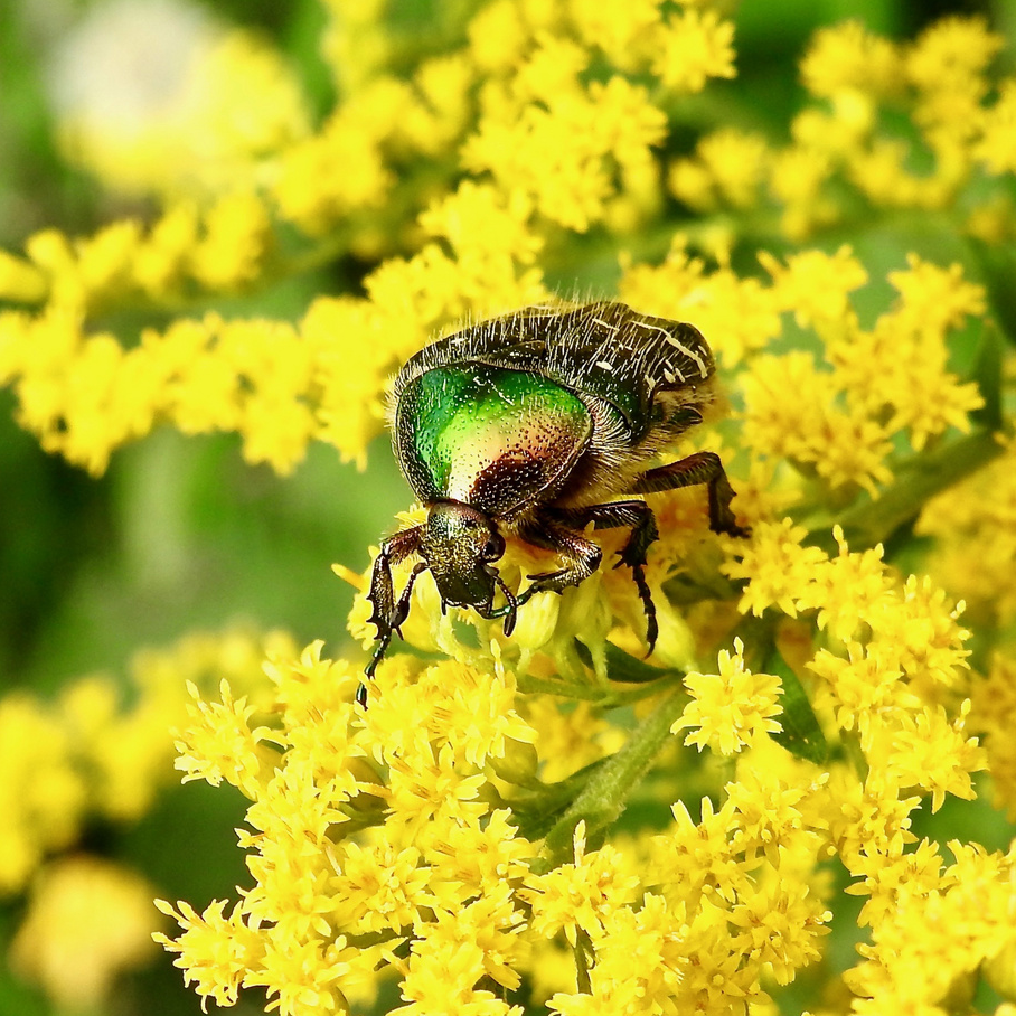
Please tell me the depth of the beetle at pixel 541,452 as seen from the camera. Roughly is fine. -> 8 cm
